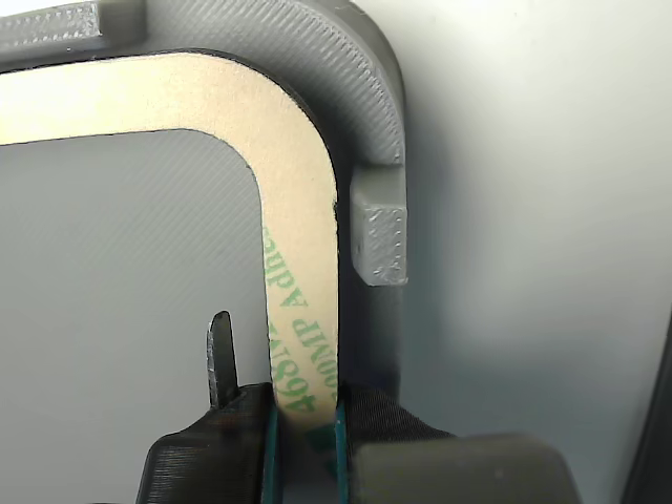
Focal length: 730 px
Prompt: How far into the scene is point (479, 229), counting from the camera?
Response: 7.0 in

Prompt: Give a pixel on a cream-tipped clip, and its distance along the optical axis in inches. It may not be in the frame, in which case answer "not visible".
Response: not visible

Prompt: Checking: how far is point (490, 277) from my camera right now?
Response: 7.2 in

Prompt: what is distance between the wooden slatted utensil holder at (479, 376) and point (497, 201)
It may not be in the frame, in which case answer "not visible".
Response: not visible

